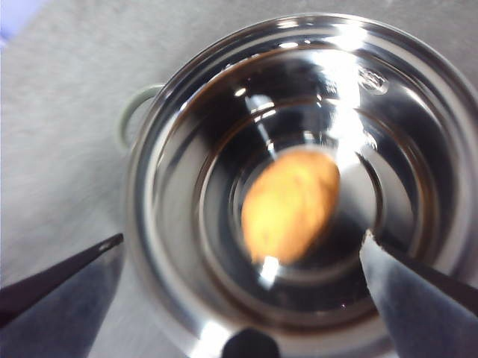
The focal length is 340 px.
Q: How should I move, left or right, to get my gripper in line with the potato at 290,205? Tell me briefly.
A: Looks like right.
Q: How much approach distance remains between the fingertips and the potato at 290,205 (millimetres)? Tell me briefly.
A: About 96mm along the axis.
